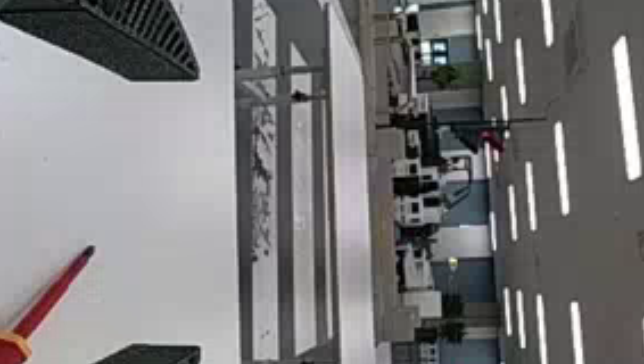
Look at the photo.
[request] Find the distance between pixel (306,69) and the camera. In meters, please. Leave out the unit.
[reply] 1.61
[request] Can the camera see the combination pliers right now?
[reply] no
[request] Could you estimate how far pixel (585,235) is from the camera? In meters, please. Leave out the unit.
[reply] 5.54
